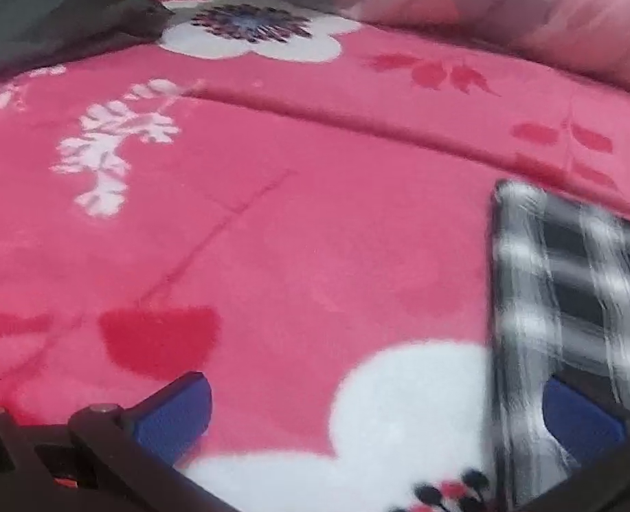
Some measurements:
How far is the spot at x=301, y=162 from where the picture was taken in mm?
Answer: About 329 mm
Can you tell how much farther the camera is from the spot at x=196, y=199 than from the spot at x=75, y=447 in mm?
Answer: About 195 mm
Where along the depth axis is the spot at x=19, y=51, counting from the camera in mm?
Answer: About 369 mm
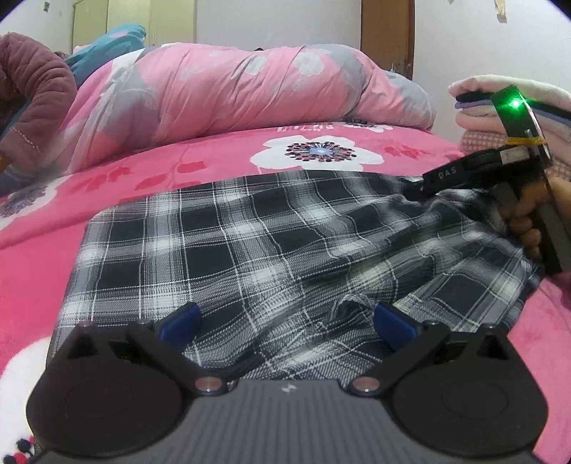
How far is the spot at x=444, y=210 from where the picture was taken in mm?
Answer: About 230 mm
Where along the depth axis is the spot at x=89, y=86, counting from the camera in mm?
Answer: About 392 mm
